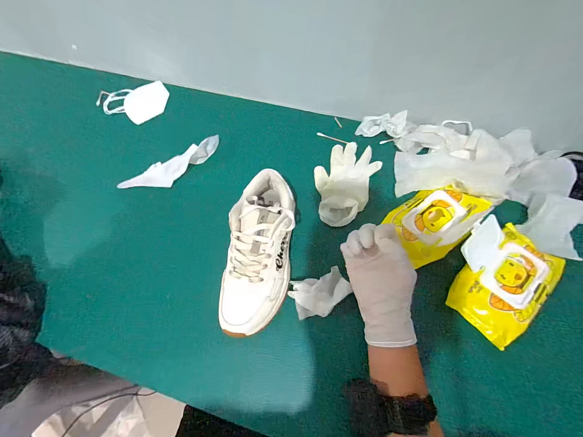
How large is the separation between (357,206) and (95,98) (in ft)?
2.262

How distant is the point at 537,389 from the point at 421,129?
1.804ft

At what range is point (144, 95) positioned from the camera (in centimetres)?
61.9

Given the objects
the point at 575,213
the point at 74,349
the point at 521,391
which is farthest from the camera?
the point at 521,391

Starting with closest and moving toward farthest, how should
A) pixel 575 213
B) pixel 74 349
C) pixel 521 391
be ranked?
pixel 74 349 < pixel 575 213 < pixel 521 391

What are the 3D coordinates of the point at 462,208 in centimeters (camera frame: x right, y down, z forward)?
(28.9, -1.7, 41.8)

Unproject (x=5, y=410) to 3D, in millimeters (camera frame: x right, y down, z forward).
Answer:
(-629, 423, 545)

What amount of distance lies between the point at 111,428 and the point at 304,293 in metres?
1.090

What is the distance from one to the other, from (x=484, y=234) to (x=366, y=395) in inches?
11.51

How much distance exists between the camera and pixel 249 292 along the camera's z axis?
35.0cm

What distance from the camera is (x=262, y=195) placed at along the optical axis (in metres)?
0.448

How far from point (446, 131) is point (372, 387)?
48.1 cm

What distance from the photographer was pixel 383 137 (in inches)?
21.33

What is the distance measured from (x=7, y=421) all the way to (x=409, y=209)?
3.175 ft

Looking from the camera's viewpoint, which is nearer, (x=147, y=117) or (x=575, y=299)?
(x=575, y=299)

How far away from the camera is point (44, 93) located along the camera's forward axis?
635 millimetres

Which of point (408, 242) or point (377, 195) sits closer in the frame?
point (408, 242)

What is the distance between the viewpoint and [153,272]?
435 millimetres

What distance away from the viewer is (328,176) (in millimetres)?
497

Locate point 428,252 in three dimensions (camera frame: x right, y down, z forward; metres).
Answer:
(0.221, 0.054, 0.399)

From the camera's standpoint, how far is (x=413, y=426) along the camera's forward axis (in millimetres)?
285

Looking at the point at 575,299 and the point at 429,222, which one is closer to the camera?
the point at 429,222

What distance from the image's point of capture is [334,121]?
0.562 meters
